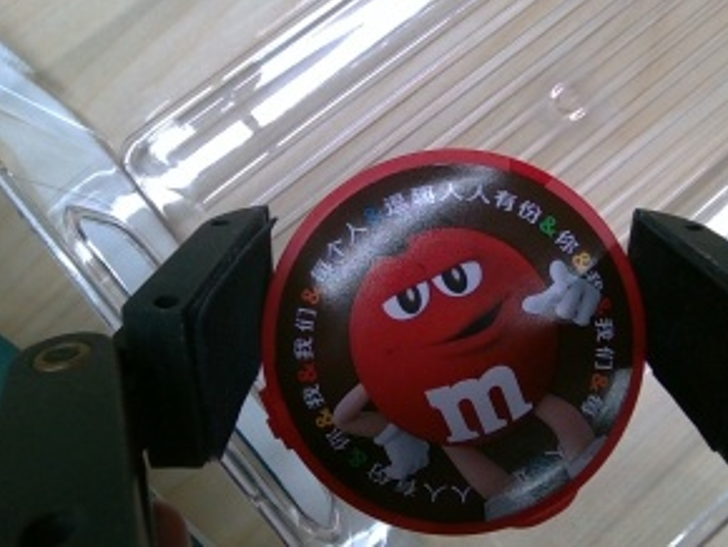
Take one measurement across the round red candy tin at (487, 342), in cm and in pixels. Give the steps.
Physical span ≈ 5.3 cm
Endpoints: (264, 342), (641, 342)
Span in pixels = 641 − 264 = 377 px
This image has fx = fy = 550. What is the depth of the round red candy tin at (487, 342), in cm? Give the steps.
Depth = focal length × physical span ÷ span in pixels = 550 × 5.3 ÷ 377 = 7.7 cm
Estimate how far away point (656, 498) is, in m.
0.18
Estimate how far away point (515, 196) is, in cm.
7.6
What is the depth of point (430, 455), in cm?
7.5
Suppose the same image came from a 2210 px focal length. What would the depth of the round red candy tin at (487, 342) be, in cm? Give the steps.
Depth = focal length × physical span ÷ span in pixels = 2210 × 5.3 ÷ 377 = 31.1 cm
